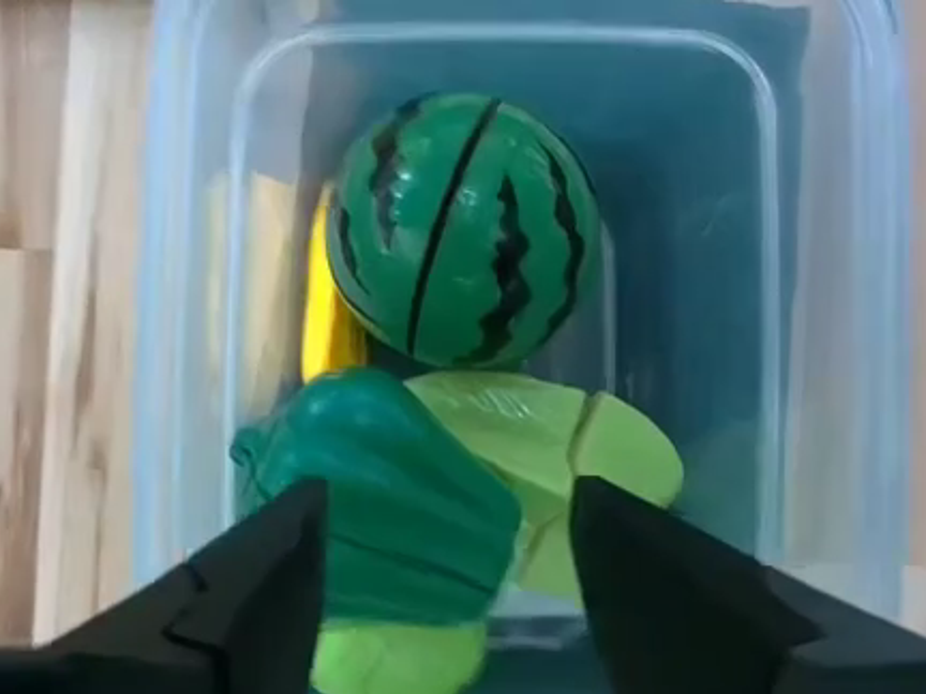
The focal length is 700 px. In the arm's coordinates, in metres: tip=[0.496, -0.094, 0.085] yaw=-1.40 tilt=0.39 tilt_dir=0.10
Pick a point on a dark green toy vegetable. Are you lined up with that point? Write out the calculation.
Dark green toy vegetable: at (384, 504)
Going straight down, the gripper lands at: (454, 502)
Offset right in the picture: about -0.012 m
Offset up in the picture: about 0.000 m
Picture right, in the arm's axes = (cos(yaw), sin(yaw)) = (cos(-1.40), sin(-1.40)) = (0.170, -0.985)
Picture up, in the arm's axes = (-sin(yaw), cos(yaw)) = (0.985, 0.170)
Move = offset right * picture right + offset up * picture up = -0.012 * (0.170, -0.985) + 0.000 * (0.985, 0.170) = (-0.002, 0.012) m
New position = tip + move = (0.496, -0.094) + (-0.002, 0.012) = (0.494, -0.082) m
Distance to move = sqrt((-0.002)^2 + 0.012^2) = 0.012 m
Lined up (within 0.02 m)? 0.012 < 0.02, so yes
